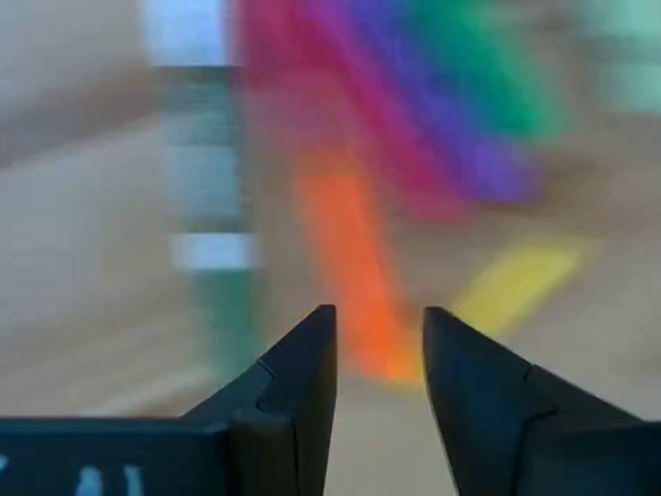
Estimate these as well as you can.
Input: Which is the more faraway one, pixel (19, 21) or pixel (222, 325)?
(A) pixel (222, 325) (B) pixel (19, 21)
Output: (A) pixel (222, 325)
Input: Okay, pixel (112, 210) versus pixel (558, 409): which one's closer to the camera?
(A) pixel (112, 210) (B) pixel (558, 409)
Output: (B) pixel (558, 409)
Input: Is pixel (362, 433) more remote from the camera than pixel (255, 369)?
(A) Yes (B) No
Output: (A) Yes
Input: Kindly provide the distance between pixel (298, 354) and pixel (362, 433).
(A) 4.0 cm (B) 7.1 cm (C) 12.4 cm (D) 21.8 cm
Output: (C) 12.4 cm
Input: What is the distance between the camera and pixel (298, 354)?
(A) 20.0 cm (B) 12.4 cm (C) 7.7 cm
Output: (C) 7.7 cm
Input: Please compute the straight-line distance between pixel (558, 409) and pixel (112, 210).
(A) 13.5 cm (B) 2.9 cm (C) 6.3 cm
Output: (A) 13.5 cm
